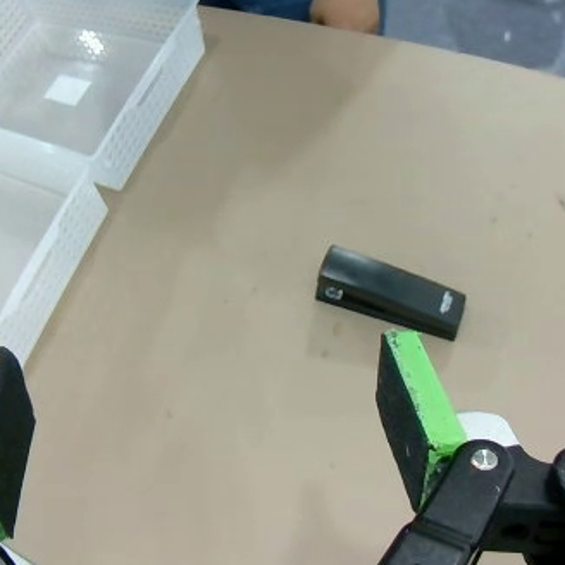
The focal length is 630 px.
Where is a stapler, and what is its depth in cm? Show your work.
Position in the image: (388, 291)
Endpoints: (319, 270), (461, 318)
Span in the image = √((461 − 319)² + (318 − 270)²) = 150 px
True span ≈ 11.3 cm
Depth = focal length × true span ÷ span in the image = 630 × 11.3 ÷ 150 = 47.5 cm
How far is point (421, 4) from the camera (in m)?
1.84
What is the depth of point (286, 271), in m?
0.53
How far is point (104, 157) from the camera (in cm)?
54.8
